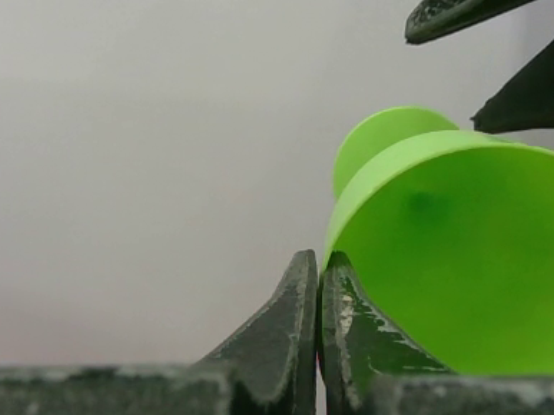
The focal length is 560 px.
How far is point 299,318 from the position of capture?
0.322 ft

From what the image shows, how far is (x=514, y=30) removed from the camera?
59.6 cm

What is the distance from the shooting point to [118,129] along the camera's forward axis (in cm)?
52.4

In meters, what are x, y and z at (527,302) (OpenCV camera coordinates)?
(0.075, 0.029, 0.162)

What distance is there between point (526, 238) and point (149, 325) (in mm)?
448

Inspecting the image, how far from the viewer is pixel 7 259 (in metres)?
0.524

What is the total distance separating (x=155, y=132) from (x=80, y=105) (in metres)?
0.068

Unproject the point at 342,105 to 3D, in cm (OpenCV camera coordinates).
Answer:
(6.7, -10.4, 56.0)

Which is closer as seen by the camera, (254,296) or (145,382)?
(145,382)

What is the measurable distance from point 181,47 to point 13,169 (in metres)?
0.183

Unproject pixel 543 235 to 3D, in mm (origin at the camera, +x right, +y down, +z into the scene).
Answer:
(76, 8, 153)

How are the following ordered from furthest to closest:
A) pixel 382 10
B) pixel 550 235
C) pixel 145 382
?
1. pixel 382 10
2. pixel 550 235
3. pixel 145 382

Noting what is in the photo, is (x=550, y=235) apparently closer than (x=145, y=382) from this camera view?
No

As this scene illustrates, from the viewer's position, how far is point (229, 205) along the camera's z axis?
0.549 m

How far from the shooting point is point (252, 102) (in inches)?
21.36

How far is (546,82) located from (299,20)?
346 millimetres

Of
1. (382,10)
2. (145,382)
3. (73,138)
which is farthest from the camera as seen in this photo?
(382,10)

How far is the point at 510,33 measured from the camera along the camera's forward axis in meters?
0.595

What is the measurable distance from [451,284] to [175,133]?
0.394 metres

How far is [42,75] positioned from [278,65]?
0.212 meters

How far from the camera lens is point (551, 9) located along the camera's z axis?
60.6 centimetres

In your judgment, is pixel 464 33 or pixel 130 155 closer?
pixel 130 155

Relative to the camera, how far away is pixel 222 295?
0.557m
